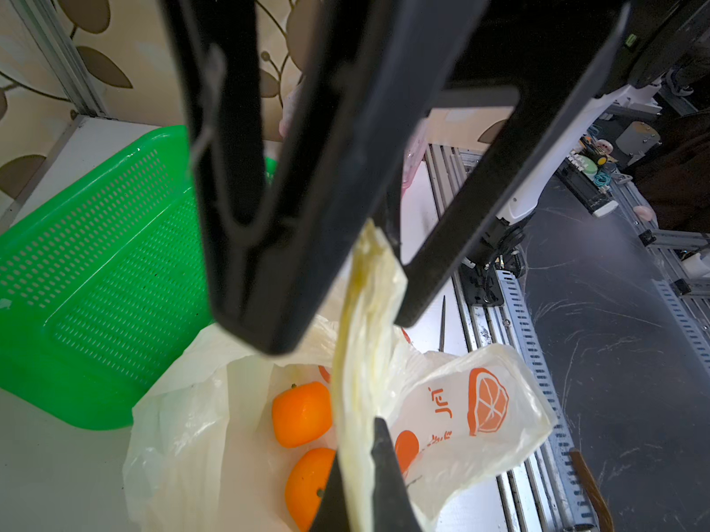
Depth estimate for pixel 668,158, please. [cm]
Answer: 105 cm
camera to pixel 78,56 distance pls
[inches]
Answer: 23 in
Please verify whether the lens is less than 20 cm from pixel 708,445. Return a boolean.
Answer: False
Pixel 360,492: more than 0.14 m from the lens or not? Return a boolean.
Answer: False
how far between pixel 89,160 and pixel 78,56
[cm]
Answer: 20 cm
